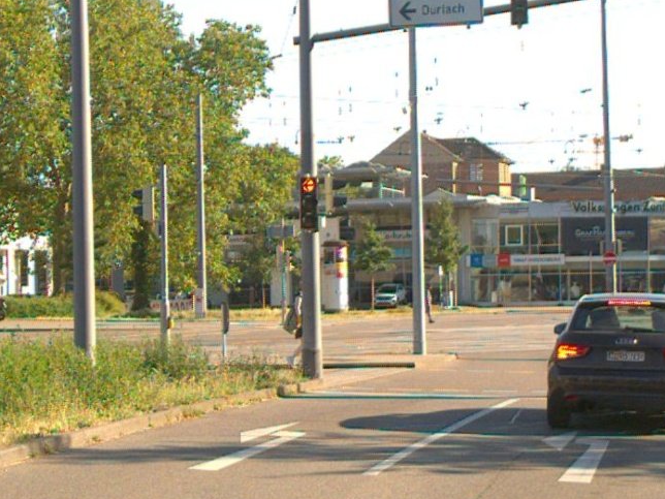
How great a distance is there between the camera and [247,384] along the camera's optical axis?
72.1 feet

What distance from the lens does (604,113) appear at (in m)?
74.6

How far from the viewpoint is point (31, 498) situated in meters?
11.5

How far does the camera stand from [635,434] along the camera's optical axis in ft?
56.9

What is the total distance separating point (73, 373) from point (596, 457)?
656 cm

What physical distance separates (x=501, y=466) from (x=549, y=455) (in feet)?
3.24

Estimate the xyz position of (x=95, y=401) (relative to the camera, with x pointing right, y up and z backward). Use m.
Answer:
(-2.68, -1.63, -18.72)

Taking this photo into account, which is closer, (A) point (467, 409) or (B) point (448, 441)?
(B) point (448, 441)

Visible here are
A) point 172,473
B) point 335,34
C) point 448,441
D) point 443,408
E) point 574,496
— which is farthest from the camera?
point 335,34

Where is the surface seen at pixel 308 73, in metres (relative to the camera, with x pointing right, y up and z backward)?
(-0.41, 2.71, -27.24)

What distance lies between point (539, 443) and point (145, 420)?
13.2 ft

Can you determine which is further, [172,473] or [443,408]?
[443,408]

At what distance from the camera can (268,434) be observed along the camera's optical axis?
16.6 meters

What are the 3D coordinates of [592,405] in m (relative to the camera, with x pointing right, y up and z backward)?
(2.77, -1.59, -18.08)

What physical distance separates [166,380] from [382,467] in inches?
302

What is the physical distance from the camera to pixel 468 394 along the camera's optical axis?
23.3 m

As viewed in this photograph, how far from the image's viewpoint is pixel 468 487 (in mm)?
12463

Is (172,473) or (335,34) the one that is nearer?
(172,473)

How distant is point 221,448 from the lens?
1513cm

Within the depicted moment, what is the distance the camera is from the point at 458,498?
39.3 ft

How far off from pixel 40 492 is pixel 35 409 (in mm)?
6776

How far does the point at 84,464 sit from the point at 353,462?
7.52ft

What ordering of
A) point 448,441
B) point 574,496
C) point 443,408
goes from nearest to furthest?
point 574,496
point 448,441
point 443,408
